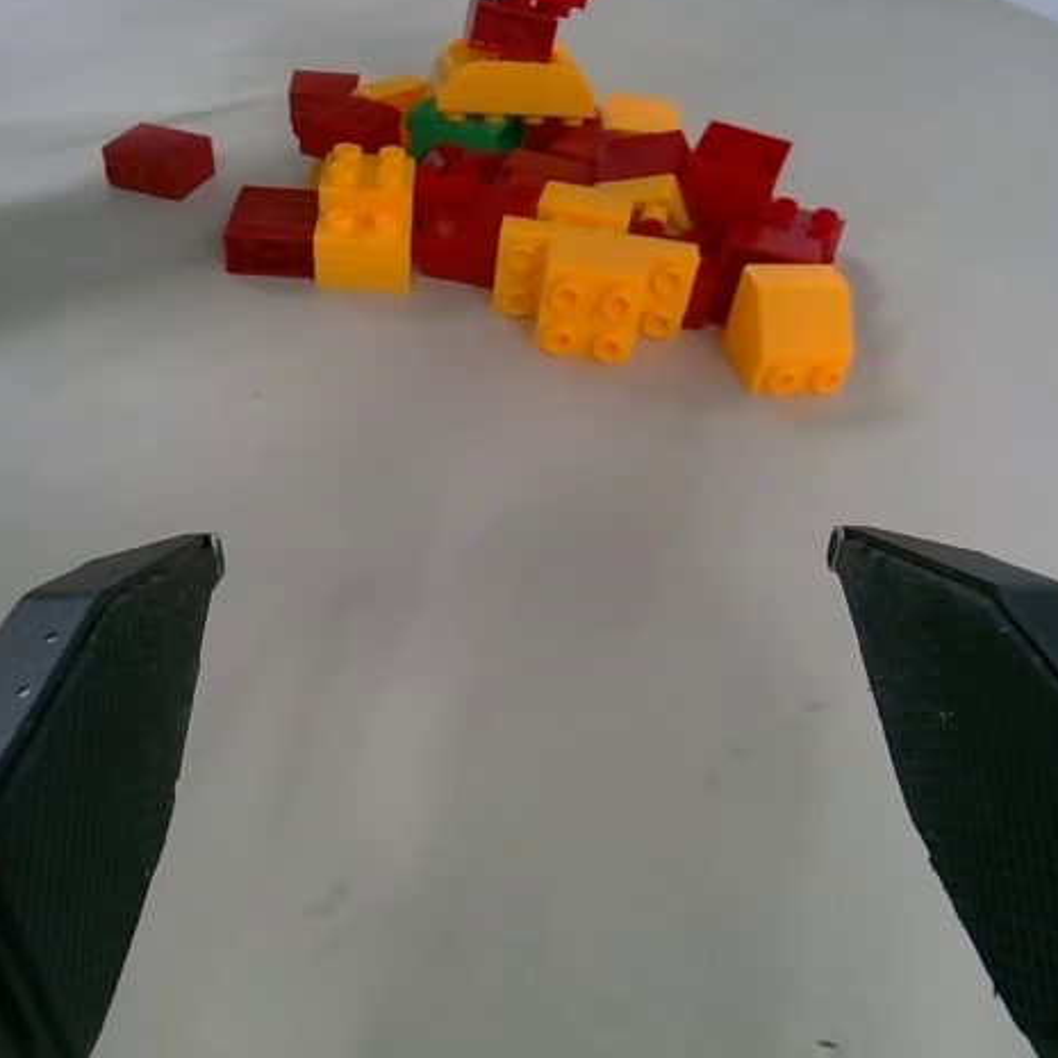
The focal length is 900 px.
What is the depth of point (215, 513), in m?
0.215
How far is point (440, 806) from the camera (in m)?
0.166
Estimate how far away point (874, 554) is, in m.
0.095
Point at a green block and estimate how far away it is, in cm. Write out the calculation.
Position in the image: (474, 135)
Opposite edges: (410, 129), (522, 123)
Size in pixels = sqrt((522 - 410)**2 + (129 - 123)**2) = 112 px
Actual size ~ 4.2 cm
Depth = focal length * actual size / size in pixels = 900 * 4.2 / 112 = 33.8 cm
